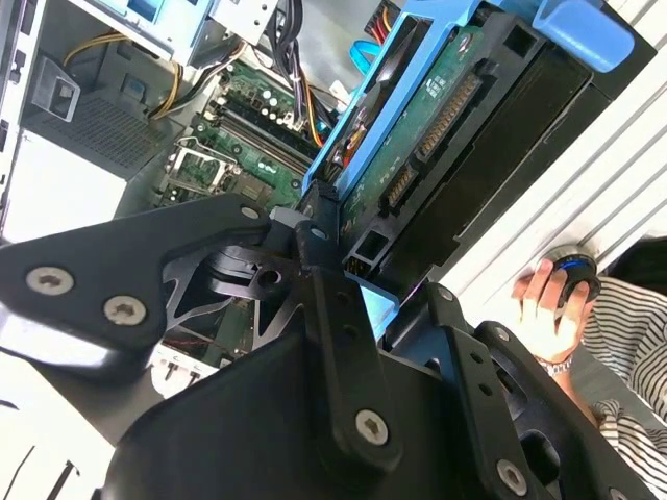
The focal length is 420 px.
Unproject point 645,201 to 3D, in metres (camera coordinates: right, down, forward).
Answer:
(0.382, -0.057, 0.497)

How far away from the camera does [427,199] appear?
0.111m

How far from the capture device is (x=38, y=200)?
33.3cm

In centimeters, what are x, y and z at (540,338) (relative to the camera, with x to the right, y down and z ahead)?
(27.9, 12.0, 55.0)

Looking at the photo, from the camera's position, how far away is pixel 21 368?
6.1cm

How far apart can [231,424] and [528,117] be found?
0.306 ft

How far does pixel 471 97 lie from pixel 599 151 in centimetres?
46.3

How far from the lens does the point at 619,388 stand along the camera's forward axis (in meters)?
0.781

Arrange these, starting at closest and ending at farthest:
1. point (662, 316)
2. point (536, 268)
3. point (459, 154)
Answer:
point (459, 154) → point (536, 268) → point (662, 316)

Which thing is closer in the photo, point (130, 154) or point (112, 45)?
point (130, 154)

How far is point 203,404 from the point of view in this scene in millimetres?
61

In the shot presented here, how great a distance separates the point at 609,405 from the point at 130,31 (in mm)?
884

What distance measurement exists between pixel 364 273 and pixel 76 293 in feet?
0.255

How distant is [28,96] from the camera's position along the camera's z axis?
0.287 meters

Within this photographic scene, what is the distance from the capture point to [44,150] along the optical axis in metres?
0.312

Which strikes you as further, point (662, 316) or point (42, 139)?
point (662, 316)

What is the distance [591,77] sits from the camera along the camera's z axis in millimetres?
95

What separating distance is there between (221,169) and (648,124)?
1.553 feet

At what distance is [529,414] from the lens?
98mm

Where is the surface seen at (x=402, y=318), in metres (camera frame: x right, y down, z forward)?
(0.022, 0.021, 0.126)

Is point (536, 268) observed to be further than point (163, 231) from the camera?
Yes

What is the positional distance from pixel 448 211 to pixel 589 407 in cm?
81.1

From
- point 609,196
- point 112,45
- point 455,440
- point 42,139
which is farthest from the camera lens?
point 609,196
